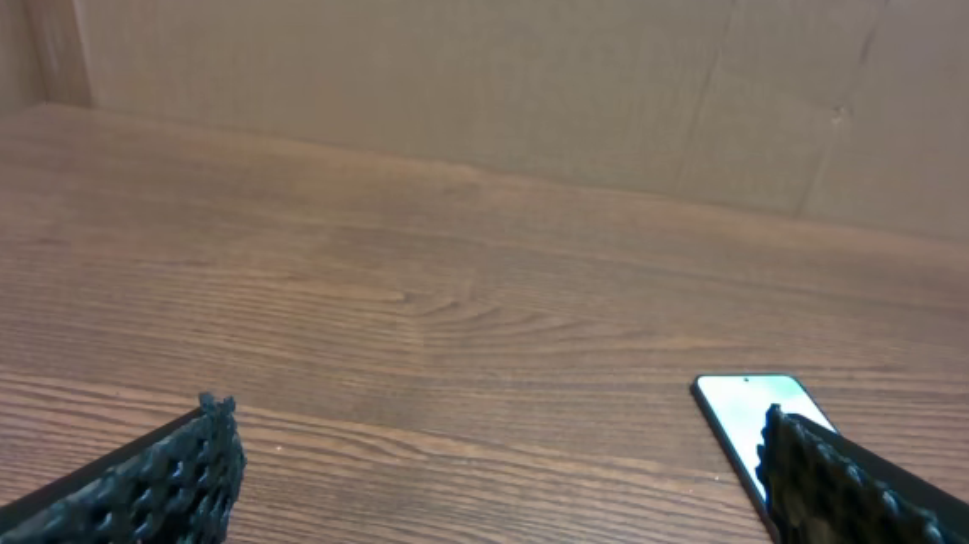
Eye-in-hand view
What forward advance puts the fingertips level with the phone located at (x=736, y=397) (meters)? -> 0.194 meters
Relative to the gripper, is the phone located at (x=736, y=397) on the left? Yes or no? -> no
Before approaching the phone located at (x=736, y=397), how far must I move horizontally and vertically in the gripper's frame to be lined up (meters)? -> 0.144 meters right, then 0.167 meters down
